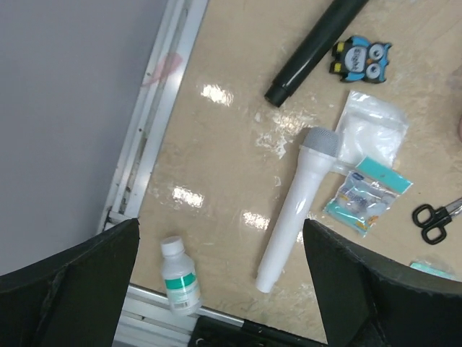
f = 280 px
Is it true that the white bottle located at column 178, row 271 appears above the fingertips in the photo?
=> No.
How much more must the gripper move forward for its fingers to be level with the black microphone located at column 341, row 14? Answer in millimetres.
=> About 279 mm, forward only.
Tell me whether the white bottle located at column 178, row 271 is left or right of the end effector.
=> Left!
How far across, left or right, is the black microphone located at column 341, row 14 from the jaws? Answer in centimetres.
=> Around 13.4 cm to the right.
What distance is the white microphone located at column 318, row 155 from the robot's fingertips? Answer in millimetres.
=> I estimate 226 mm.
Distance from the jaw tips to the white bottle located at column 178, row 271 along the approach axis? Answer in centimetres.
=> 7.0 cm along the approach axis.
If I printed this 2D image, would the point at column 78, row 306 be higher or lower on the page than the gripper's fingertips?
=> The point at column 78, row 306 is lower in the 2D image.
